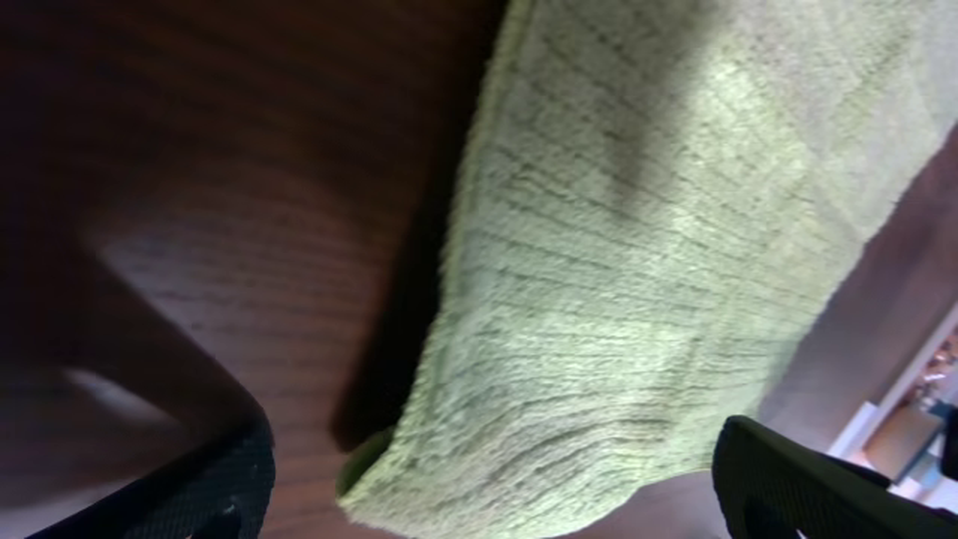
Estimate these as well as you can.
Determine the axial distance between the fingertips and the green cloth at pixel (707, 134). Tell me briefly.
0.067 m more.
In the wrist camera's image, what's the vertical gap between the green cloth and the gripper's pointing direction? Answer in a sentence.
Move 0.047 m up.
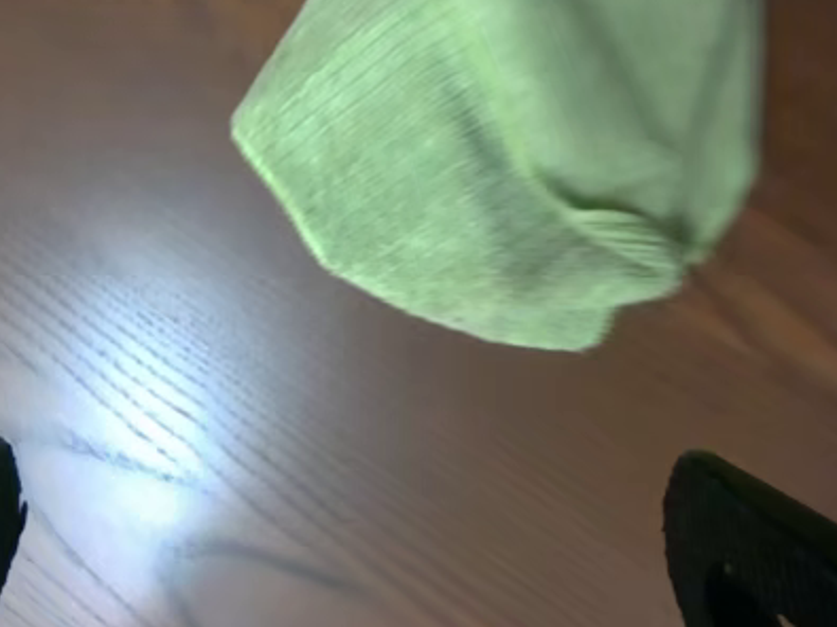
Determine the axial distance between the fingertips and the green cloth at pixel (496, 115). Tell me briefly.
0.207 m more.
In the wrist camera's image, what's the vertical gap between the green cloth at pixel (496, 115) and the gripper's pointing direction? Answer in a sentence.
Move 0.003 m up.
